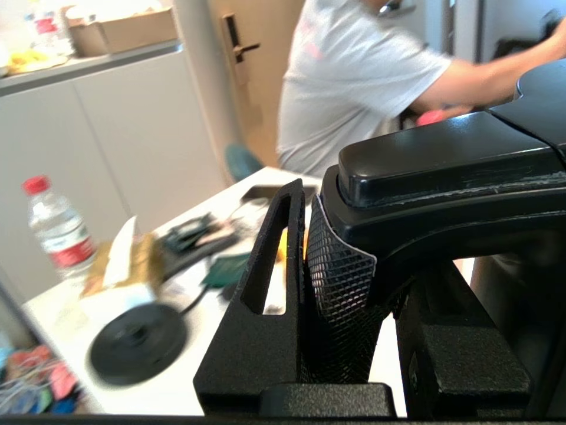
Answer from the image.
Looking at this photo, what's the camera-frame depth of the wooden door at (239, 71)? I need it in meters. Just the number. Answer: 2.30
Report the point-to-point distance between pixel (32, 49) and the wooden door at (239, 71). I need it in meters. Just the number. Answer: 1.03
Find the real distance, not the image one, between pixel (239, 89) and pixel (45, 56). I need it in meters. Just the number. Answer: 0.98
